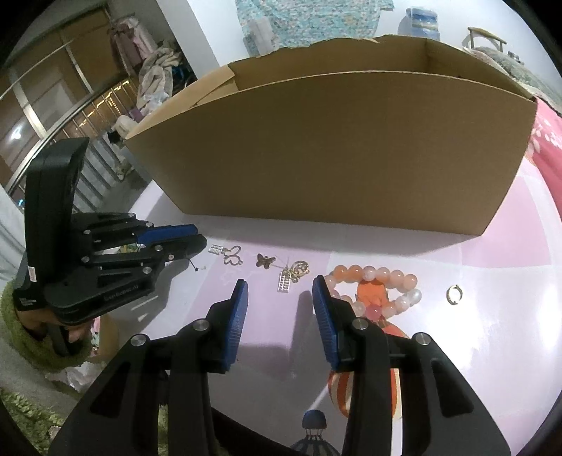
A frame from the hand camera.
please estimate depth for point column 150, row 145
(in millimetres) roughly 142 mm
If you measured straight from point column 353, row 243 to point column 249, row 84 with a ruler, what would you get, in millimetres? roughly 288 mm
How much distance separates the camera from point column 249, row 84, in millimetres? roughly 278 mm
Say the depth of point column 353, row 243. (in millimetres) roughly 150 mm
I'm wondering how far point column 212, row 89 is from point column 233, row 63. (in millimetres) roughly 68 mm
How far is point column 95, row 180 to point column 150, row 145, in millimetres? roughly 2599 mm
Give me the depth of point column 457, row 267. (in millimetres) roughly 111 mm
